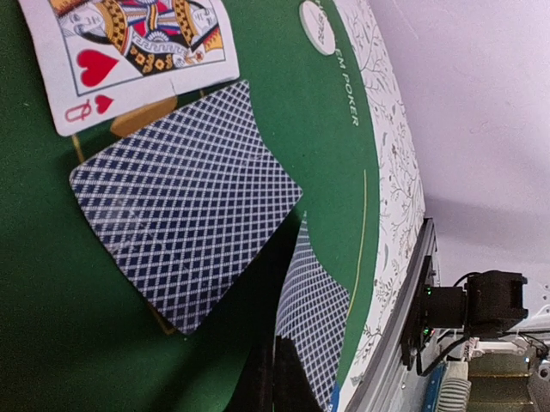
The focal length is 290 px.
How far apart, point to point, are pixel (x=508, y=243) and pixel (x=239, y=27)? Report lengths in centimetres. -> 62.7 centimeters
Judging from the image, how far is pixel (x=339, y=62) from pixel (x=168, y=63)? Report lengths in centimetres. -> 17.8 centimeters
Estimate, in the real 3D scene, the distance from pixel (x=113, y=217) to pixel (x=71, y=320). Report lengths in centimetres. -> 3.2 centimeters
